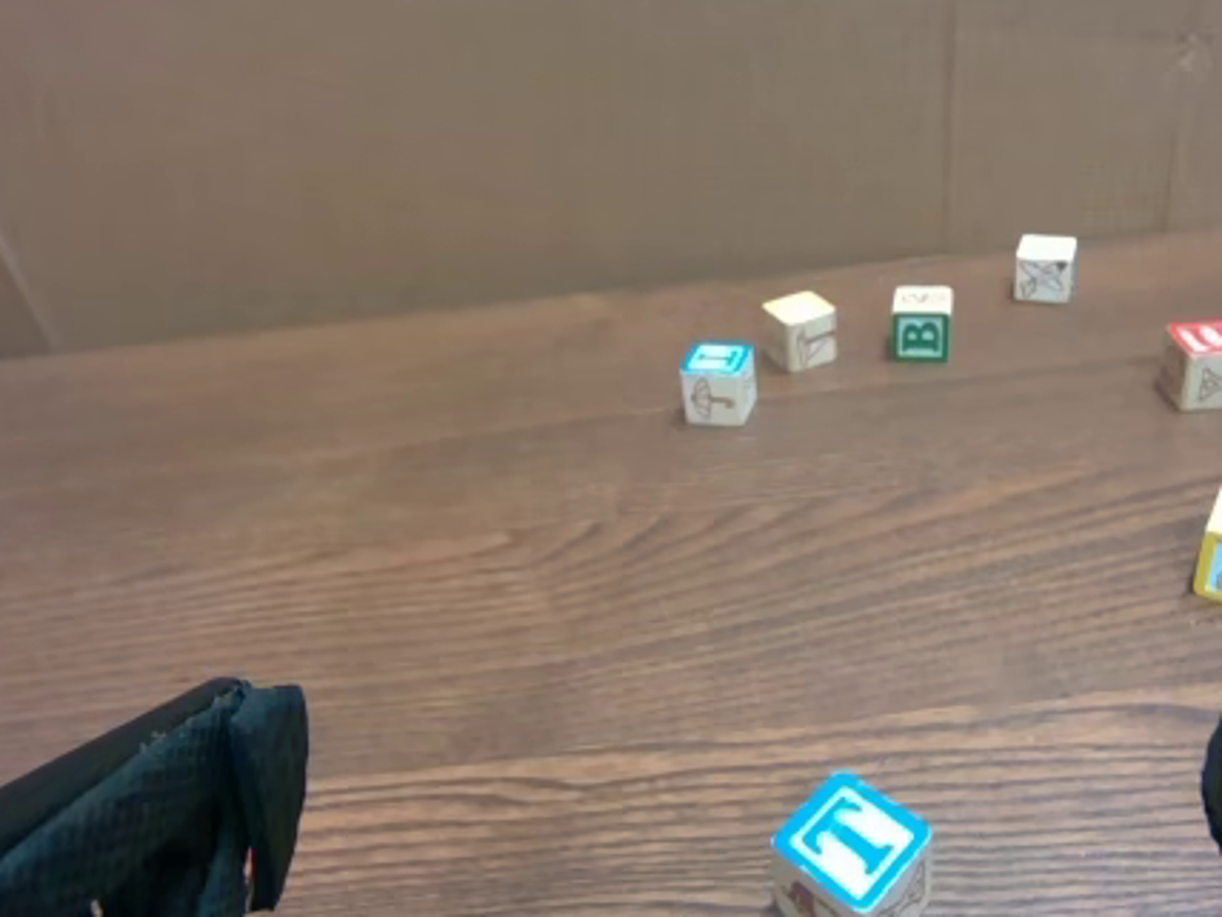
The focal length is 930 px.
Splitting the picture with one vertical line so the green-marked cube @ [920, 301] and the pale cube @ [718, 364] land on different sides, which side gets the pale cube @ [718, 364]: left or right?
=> Left.
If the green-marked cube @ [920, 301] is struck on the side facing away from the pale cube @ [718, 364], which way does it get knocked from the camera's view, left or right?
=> Left.
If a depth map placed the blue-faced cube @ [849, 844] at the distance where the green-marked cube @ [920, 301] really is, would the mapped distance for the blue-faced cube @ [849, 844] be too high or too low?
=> Too high.
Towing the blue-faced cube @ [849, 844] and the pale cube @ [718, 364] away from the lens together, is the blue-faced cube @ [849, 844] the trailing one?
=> Yes.
